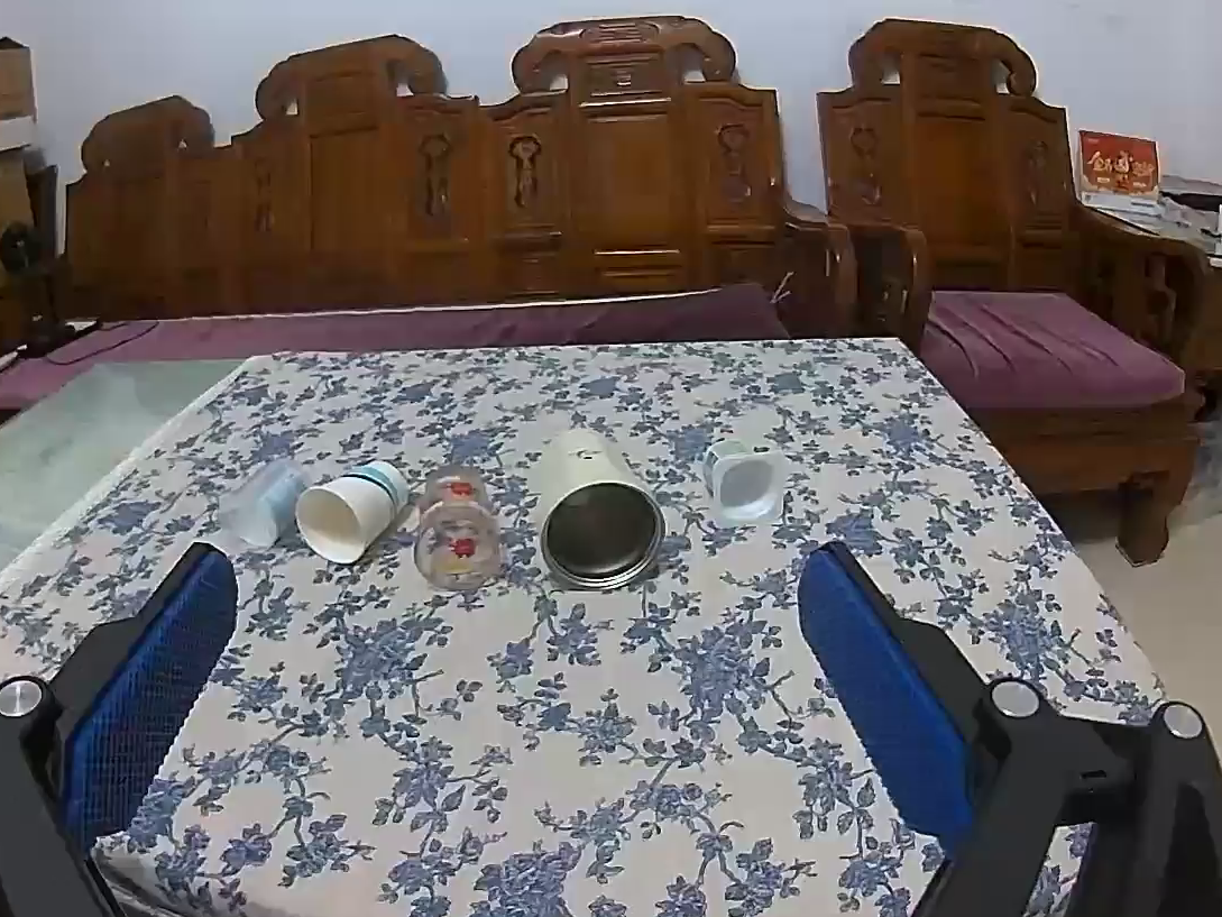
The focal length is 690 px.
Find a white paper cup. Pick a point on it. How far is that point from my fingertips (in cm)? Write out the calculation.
Where the fingertips would meet: at (525, 550), depth ≈ 12.9 cm
White paper cup: at (345, 512), depth ≈ 53.5 cm
Ahead = object depth − fingertip depth = 53.5 − 12.9 = 40.6 cm
Right of the fingertips ≈ -14.2 cm
Down from the fingertips ≈ 8.6 cm
Straight-line distance = √(ahead² + right² + down²) = √(40.6² + (-14.2)² + 8.6²) = 43.9 cm
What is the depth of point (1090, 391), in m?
0.860
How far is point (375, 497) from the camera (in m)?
0.557
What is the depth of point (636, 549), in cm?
49.4
